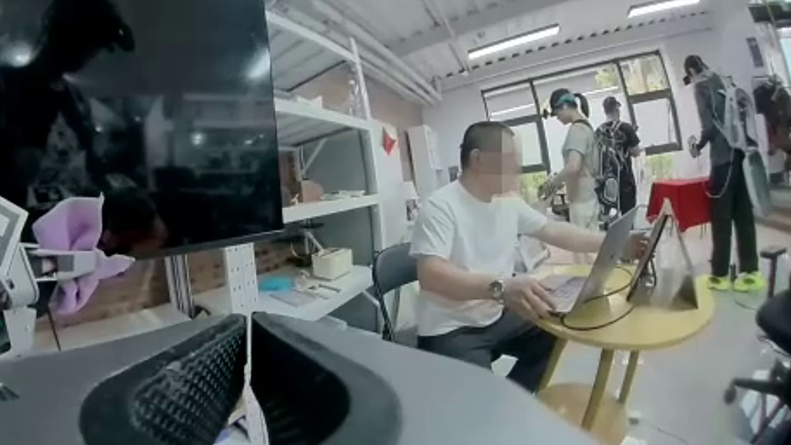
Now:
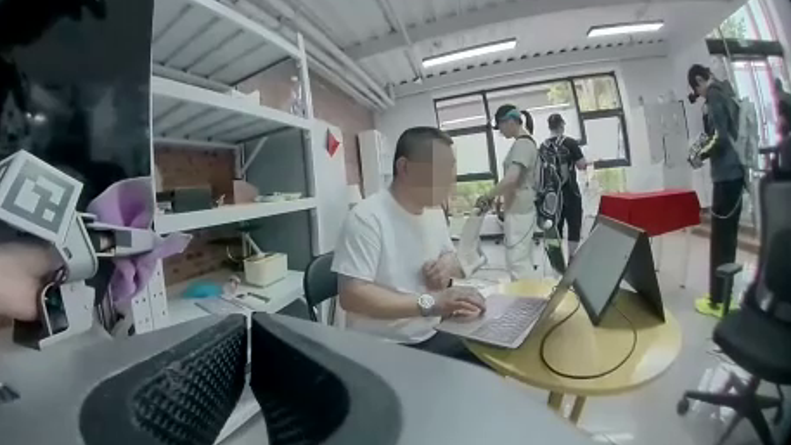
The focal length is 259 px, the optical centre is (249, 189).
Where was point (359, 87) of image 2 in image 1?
[406, 83]
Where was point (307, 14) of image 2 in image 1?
[352, 16]
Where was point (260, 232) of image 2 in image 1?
[323, 230]
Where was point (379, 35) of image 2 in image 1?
[423, 30]
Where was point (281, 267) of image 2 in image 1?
[346, 262]
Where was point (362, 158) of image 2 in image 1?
[413, 154]
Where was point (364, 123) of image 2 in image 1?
[412, 119]
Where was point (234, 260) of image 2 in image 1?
[298, 257]
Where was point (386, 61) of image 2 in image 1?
[432, 55]
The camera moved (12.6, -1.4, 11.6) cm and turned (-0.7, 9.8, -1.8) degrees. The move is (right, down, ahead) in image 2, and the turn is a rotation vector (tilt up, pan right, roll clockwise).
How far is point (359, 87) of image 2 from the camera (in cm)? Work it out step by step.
Match in image 1: (406, 83)
Lens distortion: too large to triangulate
Depth by eye: about 369.6 cm
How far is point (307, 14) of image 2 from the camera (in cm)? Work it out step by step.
Match in image 1: (352, 16)
Lens distortion: too large to triangulate
Depth by eye: about 253.2 cm
